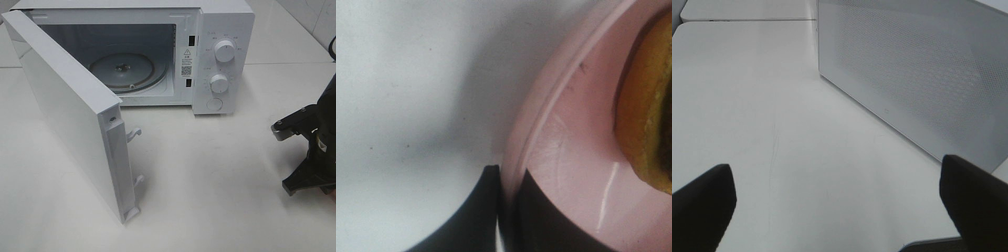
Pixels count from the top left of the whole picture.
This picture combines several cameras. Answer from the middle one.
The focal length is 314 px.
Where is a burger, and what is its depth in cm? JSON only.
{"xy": [645, 116], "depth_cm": 12.7}
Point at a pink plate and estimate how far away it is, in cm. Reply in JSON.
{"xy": [567, 158], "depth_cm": 14.2}
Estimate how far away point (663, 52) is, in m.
0.12
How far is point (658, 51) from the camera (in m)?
0.12
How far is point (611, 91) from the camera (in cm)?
13.9
